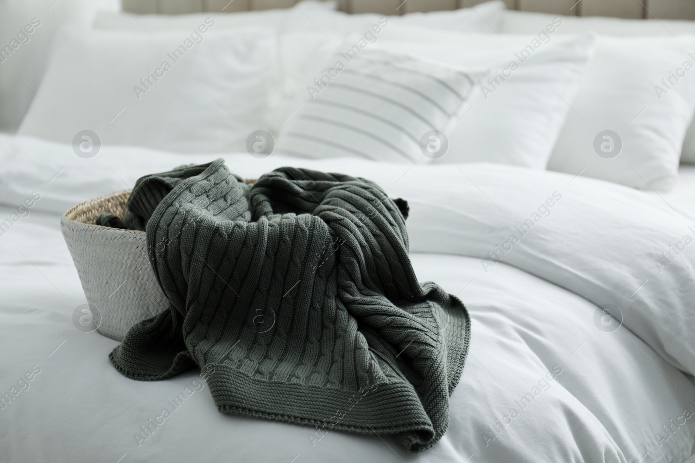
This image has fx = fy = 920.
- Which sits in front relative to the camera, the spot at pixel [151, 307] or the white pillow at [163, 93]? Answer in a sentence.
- Depth-wise, of the spot at pixel [151, 307] and the white pillow at [163, 93], the nearer is the spot at pixel [151, 307].
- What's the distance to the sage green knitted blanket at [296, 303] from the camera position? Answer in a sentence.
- The range from the camera to the sage green knitted blanket at [296, 303] is 1.31 meters.
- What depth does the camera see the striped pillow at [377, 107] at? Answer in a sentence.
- The camera is separated from the striped pillow at [377, 107] by 2.17 meters.
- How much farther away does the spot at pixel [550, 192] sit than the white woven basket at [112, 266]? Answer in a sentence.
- From the camera, the spot at pixel [550, 192] is more distant than the white woven basket at [112, 266] by 0.39 meters.
